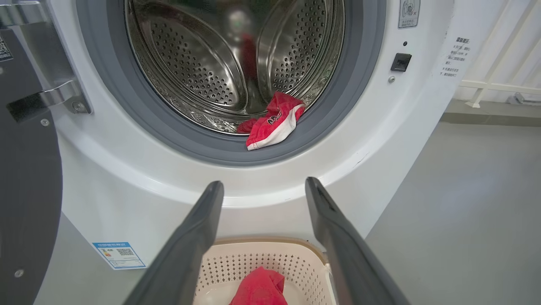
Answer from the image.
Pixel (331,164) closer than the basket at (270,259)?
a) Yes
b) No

a) Yes

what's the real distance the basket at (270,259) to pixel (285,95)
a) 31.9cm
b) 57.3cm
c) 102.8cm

a) 31.9cm

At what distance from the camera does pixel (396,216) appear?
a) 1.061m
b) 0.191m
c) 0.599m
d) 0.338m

c) 0.599m

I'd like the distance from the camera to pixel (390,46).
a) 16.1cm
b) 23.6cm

b) 23.6cm

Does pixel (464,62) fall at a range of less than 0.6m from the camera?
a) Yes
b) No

a) Yes

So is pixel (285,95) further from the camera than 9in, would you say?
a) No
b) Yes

b) Yes

